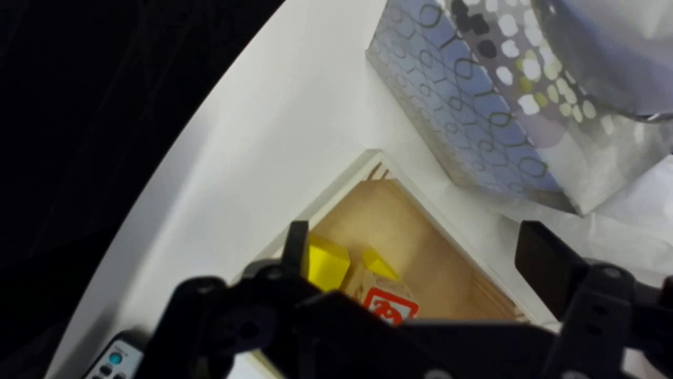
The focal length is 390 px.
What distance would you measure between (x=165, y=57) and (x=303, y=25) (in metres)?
0.84

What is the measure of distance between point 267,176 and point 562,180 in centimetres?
17.2

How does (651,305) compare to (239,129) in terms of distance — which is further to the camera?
(239,129)

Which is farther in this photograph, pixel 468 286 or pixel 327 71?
pixel 468 286

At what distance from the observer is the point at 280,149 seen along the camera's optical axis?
0.25 metres

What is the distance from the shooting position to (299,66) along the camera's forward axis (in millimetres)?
245

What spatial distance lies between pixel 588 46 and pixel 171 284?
25.7 cm

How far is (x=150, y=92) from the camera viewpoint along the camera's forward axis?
37.88 inches

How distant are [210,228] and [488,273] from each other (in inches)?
6.85

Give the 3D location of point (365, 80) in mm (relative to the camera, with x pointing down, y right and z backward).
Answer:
(-71, 17, -249)

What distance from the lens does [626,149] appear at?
0.13 meters

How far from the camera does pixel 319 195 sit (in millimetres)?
254

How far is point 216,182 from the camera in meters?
0.25

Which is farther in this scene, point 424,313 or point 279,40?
point 424,313

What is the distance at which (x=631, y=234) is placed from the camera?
20.1cm

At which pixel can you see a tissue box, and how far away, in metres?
(473, 105), 0.153 metres

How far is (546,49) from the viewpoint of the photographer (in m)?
0.13

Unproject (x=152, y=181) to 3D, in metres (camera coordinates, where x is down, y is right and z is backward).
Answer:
(-0.006, -0.120, -0.248)

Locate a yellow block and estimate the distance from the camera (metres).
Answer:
(327, 266), 0.214 metres
